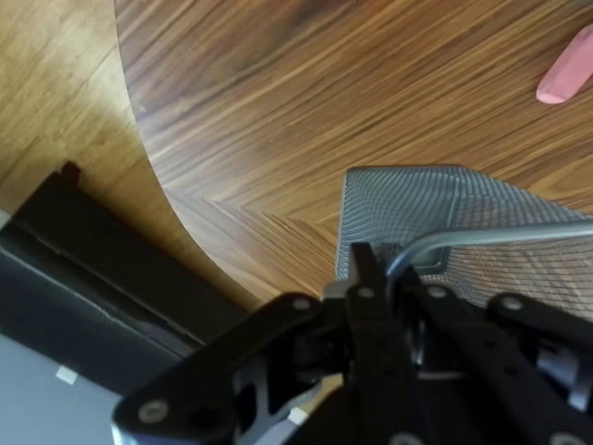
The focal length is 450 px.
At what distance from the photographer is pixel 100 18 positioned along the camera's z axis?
1.292 metres

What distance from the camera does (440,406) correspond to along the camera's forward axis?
8.8 centimetres

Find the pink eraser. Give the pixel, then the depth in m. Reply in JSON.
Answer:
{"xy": [580, 60], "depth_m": 0.292}

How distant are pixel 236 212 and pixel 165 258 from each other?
1.487 m

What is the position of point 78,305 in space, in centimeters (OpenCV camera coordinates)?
(-71.7, 27.1, 148.5)

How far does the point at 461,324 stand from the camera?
106 millimetres

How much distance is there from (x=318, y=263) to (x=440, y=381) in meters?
0.362

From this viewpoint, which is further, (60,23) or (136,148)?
(136,148)

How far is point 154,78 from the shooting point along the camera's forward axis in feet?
1.094

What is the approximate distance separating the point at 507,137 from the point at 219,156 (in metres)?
0.228

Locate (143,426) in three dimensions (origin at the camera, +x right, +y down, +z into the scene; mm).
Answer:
(-27, 36, 81)

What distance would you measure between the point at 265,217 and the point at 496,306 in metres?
0.314

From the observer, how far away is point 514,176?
1.230 ft

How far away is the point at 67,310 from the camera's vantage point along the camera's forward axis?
1512 mm

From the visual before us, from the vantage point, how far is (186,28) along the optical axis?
30.6cm

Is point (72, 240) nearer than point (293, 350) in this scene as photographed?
No

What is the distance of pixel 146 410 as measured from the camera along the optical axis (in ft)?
0.277

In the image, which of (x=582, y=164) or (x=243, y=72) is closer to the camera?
(x=243, y=72)
